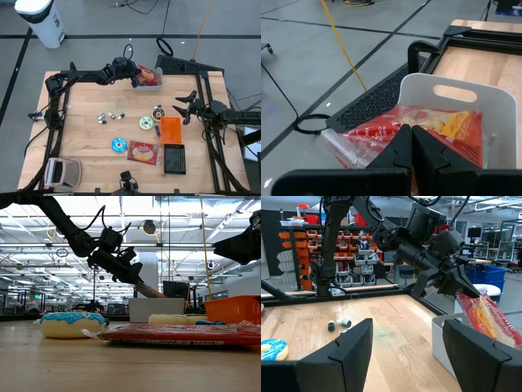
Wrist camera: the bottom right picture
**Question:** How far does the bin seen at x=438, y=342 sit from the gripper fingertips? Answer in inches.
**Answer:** 11.0 in.

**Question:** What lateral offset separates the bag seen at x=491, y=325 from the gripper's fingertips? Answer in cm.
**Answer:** Should be 16.2 cm to the right.

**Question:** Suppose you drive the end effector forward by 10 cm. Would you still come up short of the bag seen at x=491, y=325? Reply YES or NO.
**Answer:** YES

